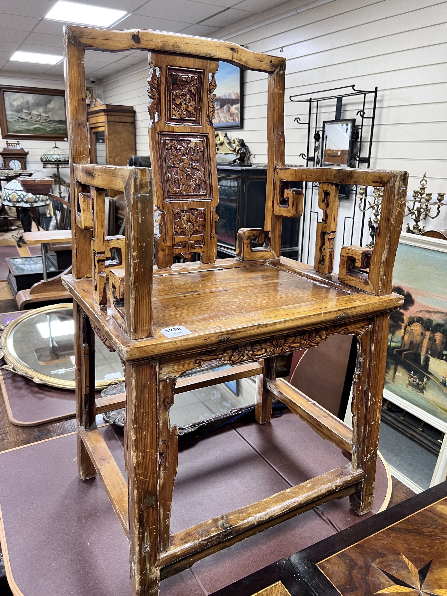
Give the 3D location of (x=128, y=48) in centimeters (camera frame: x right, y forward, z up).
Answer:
(-24, 111, 63)

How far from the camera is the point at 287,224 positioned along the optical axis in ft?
11.3

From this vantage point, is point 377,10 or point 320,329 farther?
point 377,10

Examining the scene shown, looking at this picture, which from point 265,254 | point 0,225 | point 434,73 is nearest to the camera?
point 265,254

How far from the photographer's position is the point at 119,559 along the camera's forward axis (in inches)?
44.4

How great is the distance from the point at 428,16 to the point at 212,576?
2753mm

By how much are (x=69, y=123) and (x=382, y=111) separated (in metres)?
2.21

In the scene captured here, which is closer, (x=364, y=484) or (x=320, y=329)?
(x=320, y=329)

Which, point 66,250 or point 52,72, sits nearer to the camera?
point 66,250

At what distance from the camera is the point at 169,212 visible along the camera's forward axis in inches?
48.9

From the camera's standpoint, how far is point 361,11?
2.75 metres

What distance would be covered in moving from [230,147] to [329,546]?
12.7ft

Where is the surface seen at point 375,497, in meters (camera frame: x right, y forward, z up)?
(0.47, 1.36, -0.62)

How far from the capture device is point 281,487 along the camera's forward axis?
4.57ft

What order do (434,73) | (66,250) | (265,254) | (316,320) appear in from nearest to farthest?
(316,320) → (265,254) → (434,73) → (66,250)

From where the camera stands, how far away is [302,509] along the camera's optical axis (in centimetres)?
112

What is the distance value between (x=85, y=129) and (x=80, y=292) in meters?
0.41

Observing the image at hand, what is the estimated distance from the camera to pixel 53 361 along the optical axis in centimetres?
220

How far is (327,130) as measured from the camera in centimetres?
304

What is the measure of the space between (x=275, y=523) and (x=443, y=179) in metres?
2.06

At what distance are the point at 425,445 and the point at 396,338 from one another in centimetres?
81

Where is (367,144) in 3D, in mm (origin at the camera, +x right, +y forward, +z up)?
(920, 2812, 980)

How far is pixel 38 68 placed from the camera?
23.5ft
